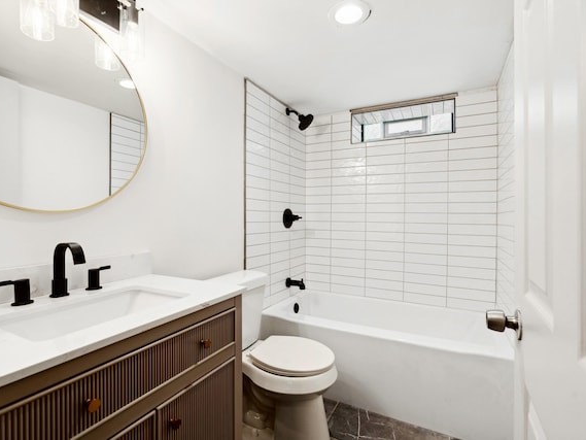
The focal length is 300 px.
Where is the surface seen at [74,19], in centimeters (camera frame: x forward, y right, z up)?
(113, -82, 76)

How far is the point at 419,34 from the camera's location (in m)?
1.72

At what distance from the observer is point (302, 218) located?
121 inches

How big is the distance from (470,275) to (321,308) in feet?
4.29

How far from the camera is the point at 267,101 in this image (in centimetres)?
249

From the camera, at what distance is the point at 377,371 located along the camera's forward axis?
195 centimetres

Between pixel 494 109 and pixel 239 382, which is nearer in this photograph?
pixel 239 382

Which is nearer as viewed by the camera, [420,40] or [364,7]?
[364,7]

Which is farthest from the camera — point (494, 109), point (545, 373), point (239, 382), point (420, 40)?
point (494, 109)

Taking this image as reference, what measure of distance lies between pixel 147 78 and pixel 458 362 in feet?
7.43

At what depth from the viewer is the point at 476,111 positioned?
2.46 m

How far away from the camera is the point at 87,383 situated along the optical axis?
70 cm

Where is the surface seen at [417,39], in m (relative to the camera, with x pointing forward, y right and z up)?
(1.77, 0.71, 1.04)

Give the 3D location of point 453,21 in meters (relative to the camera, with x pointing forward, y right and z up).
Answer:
(1.60, 0.83, 1.03)

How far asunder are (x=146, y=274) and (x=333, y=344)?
130 cm

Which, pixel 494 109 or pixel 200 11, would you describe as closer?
pixel 200 11

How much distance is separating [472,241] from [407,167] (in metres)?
0.80

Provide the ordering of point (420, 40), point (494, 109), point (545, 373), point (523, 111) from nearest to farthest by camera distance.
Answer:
point (545, 373), point (523, 111), point (420, 40), point (494, 109)

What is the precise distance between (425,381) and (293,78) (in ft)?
7.26

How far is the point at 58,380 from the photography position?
25.3 inches

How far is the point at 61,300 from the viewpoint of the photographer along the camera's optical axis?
3.38 ft

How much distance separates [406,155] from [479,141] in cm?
55

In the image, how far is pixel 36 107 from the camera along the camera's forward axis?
1091 millimetres
